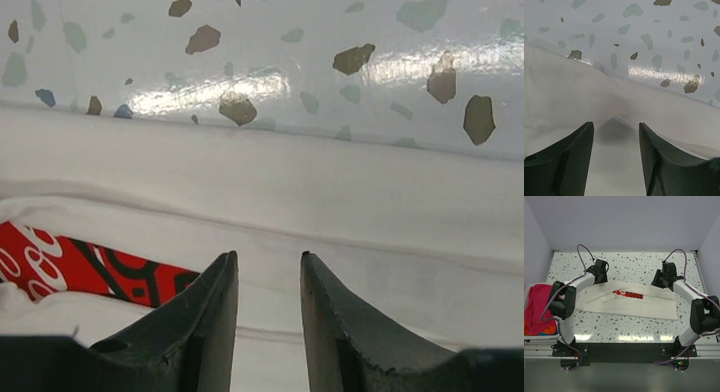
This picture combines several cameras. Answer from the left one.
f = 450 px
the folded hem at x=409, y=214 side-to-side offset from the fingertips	6.5 cm to the right
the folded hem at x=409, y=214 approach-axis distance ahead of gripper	4.9 cm
